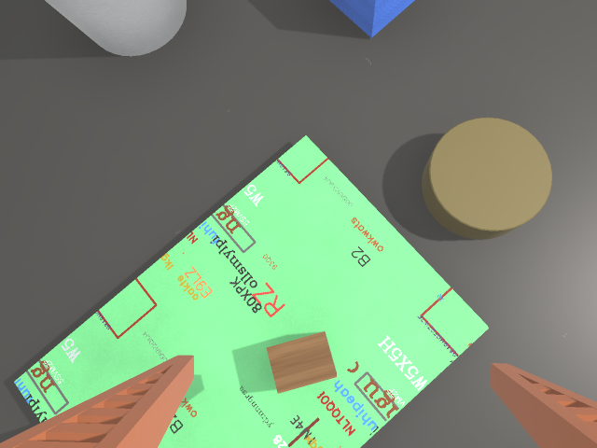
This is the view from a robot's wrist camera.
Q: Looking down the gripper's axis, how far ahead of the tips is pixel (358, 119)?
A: 143 mm from the fingertips.
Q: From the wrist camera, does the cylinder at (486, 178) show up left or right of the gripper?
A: Right, I think.
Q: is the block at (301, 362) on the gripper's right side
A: no
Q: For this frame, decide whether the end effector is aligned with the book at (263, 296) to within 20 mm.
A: no
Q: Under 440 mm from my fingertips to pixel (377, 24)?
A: yes
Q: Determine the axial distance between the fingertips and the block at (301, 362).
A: 81 mm.
